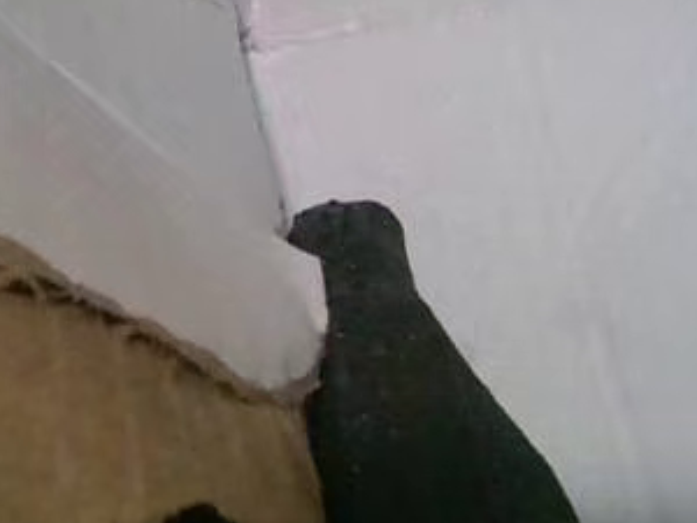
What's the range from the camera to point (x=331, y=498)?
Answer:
0.06 metres.
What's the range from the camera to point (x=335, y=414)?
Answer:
0.07 metres.
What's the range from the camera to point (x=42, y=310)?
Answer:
0.06 metres.
